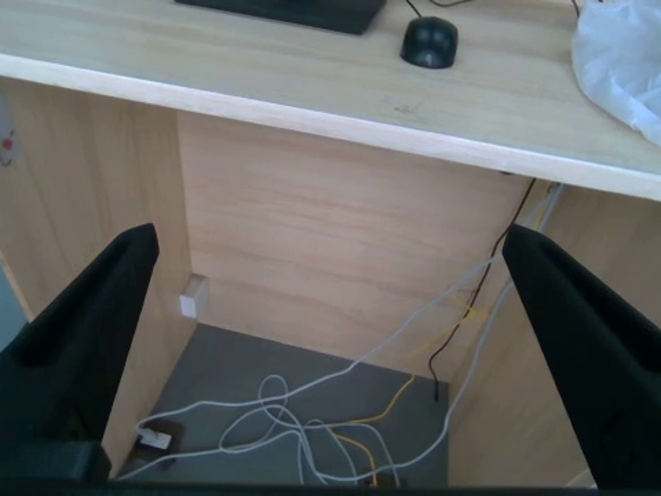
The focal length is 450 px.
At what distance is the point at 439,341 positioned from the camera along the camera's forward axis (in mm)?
1103

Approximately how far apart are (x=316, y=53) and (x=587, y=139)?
0.24m

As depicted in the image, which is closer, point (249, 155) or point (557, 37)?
point (557, 37)

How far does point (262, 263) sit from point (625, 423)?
97.6 centimetres

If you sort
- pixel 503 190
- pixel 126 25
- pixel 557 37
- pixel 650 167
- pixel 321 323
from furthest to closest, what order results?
1. pixel 321 323
2. pixel 503 190
3. pixel 557 37
4. pixel 126 25
5. pixel 650 167

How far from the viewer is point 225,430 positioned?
1.04 metres

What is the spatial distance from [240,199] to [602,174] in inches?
28.37

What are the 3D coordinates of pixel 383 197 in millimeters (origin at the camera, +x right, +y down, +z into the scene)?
(97, -95, 877)

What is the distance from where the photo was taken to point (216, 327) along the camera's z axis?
1.22 metres

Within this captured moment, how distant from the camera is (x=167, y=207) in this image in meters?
0.88

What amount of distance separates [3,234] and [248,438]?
2.319 ft

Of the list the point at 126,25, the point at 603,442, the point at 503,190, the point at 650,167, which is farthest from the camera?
the point at 503,190

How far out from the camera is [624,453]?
0.08m

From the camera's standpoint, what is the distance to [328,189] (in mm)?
879

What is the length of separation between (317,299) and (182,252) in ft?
1.11

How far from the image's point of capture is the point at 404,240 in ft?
3.08

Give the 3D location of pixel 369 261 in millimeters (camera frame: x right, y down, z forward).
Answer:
(79, 31, 988)

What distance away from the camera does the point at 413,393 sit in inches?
45.31

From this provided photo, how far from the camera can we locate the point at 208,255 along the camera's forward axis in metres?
1.04

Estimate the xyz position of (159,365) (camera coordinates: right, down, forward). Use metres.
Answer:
(-0.418, 0.285, 1.040)

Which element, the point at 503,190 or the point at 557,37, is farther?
the point at 503,190

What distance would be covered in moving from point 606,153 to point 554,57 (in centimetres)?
21.3

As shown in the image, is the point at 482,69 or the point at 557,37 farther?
the point at 557,37
